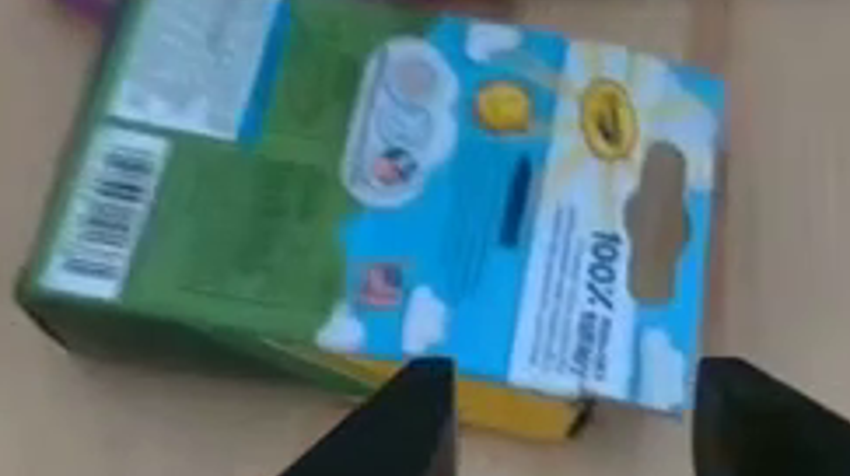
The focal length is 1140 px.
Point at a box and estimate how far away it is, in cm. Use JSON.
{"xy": [376, 183], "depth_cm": 20.2}
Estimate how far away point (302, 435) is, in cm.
20.9
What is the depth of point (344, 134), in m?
0.206
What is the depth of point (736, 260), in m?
0.228
